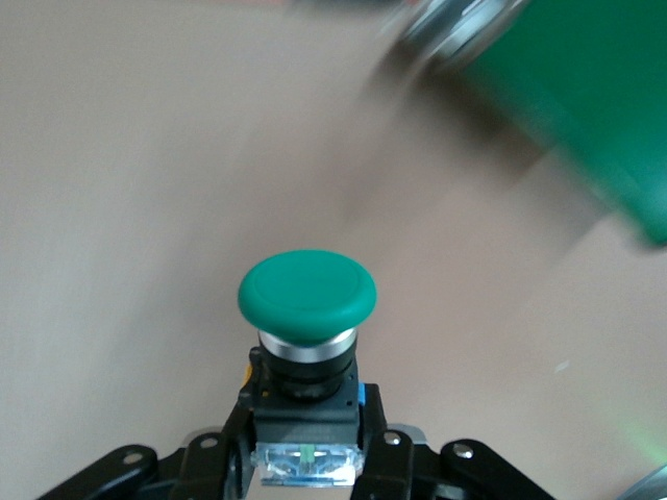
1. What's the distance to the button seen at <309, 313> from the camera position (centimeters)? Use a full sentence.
Seen from the camera, the button seen at <309, 313> lies at a depth of 9.9 cm.
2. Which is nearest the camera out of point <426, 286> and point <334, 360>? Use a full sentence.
From the camera's viewpoint, the closer of point <426, 286> and point <334, 360> is point <334, 360>.
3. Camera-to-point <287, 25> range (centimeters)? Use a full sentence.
Point <287, 25> sits 20.4 cm from the camera.
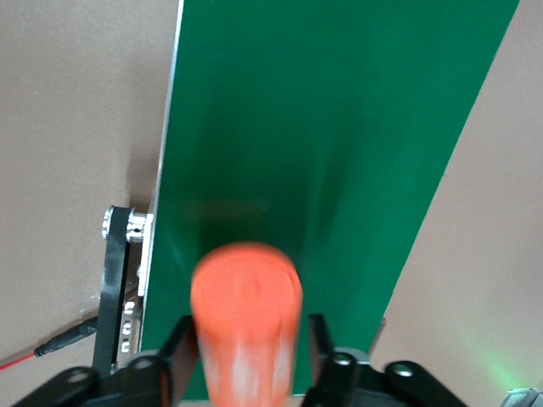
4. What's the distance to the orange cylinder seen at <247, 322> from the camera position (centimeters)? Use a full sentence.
Seen from the camera, the orange cylinder seen at <247, 322> lies at a depth of 11.2 cm.
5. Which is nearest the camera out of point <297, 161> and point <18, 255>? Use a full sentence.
From the camera's viewpoint, the closer of point <297, 161> and point <18, 255> is point <297, 161>.
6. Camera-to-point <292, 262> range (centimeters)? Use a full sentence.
Point <292, 262> sits 18.2 cm from the camera.
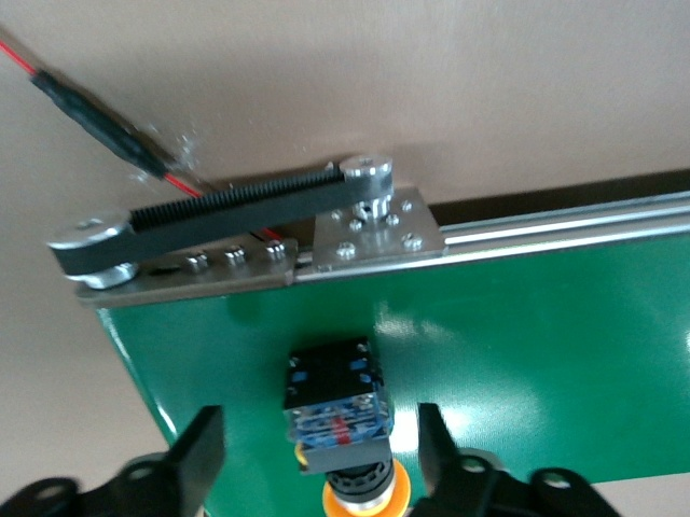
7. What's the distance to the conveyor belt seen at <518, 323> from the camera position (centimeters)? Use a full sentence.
Seen from the camera, the conveyor belt seen at <518, 323> lies at a depth of 16.2 cm.
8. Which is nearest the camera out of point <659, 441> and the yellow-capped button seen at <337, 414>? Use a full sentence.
From the camera's viewpoint, the closer of point <659, 441> and the yellow-capped button seen at <337, 414> is the yellow-capped button seen at <337, 414>.
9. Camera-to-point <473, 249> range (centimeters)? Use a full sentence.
Point <473, 249> sits 15.0 cm from the camera.
